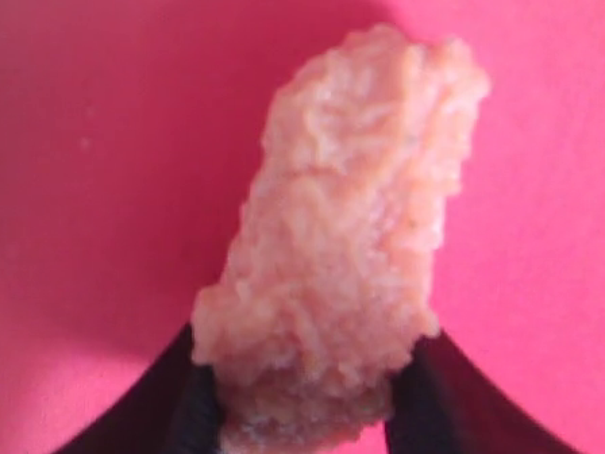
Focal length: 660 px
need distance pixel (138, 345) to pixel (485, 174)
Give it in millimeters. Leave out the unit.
72

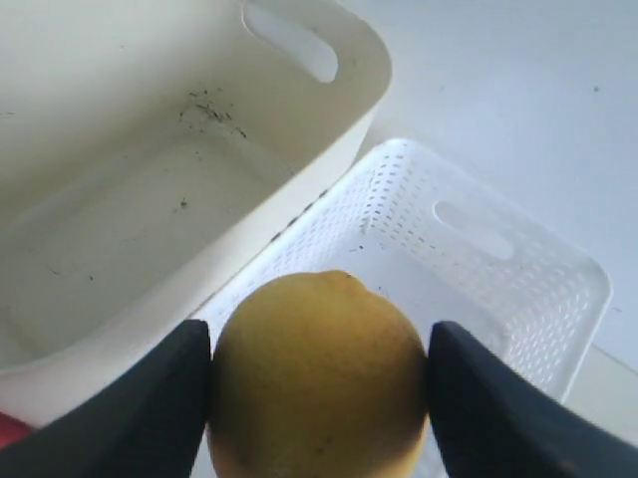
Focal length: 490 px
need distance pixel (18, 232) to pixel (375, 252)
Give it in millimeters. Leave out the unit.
232

